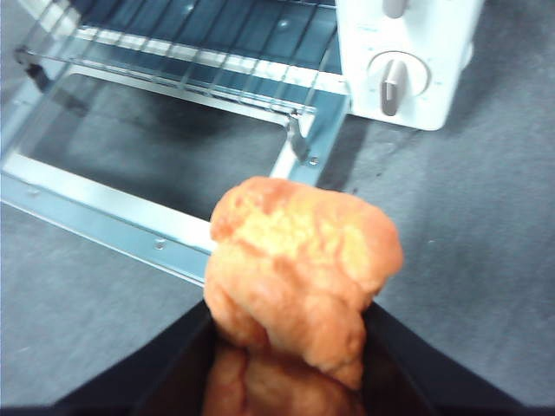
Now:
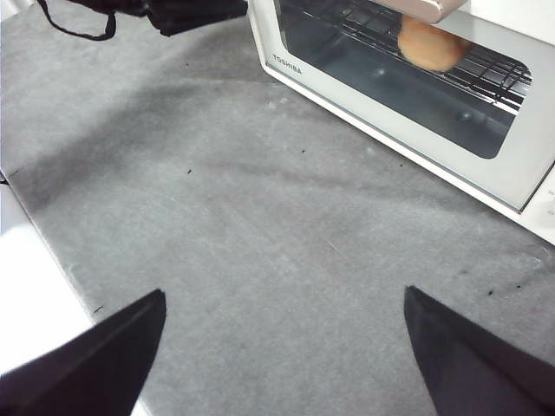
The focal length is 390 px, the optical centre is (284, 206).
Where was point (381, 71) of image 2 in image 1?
[191, 7]
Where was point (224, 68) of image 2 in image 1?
hidden
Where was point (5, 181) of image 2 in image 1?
out of view
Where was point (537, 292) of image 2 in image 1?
[396, 174]
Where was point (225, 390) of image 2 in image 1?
hidden
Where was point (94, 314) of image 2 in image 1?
out of view
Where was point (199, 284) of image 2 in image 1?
[65, 300]
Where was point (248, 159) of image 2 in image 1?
[82, 147]
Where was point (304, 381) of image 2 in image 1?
hidden
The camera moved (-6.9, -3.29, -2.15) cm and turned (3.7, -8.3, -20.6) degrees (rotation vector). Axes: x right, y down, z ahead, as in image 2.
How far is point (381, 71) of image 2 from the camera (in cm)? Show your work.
Same point in image 1: (191, 7)
Lens distortion: small
Without the rotation = (191, 7) rotated by (-3.7, 8.3, 20.6) degrees = (318, 30)
Shift in x = 318 - 381 = -63 px
Pixels from centre = 318 - 284 = 34 px
Depth = (focal length * move right - pixels from centre * move ahead) / shift = (390 * (-6.9) - 34 * (-2.15)) / (-63) = (-2691 - (-73.1)) / (-63) = -2617.9 / (-63) = 41.6 cm
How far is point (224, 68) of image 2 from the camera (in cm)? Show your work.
Same point in image 1: hidden, so can't triangulate
Estimated depth: about 49.4 cm
